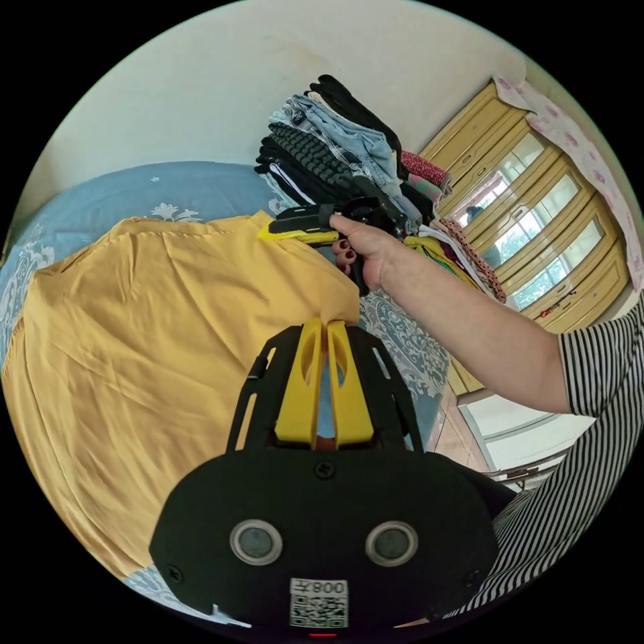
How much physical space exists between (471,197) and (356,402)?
210.4 centimetres

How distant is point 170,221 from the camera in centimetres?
33.3

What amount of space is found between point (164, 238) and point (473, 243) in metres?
2.20

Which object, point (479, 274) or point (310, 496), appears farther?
point (479, 274)

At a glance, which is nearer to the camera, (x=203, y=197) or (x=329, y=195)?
(x=203, y=197)

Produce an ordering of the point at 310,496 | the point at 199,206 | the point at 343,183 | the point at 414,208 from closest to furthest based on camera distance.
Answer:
the point at 310,496
the point at 199,206
the point at 343,183
the point at 414,208

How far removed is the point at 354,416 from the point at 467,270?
84.5cm

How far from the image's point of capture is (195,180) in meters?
0.44

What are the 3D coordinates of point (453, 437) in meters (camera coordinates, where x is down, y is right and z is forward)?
(1.329, 1.570, 1.713)

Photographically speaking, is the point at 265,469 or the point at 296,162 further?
the point at 296,162

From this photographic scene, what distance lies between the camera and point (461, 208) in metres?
1.27

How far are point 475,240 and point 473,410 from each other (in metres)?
2.03

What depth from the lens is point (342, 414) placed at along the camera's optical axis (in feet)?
0.23

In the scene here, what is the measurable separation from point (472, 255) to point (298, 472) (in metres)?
0.91

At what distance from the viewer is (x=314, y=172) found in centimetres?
49.7

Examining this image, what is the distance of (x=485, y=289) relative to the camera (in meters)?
0.60

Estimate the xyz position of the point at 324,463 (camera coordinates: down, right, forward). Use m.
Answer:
(0.042, 0.000, 0.049)

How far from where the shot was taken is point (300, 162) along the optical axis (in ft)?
1.65

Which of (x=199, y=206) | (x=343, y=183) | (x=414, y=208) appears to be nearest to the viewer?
(x=199, y=206)

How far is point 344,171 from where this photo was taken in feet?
1.54

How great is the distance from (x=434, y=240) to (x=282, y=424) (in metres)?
0.94

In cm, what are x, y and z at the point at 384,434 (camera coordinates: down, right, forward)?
(4.0, 2.3, 6.1)

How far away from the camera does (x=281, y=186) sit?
634 mm
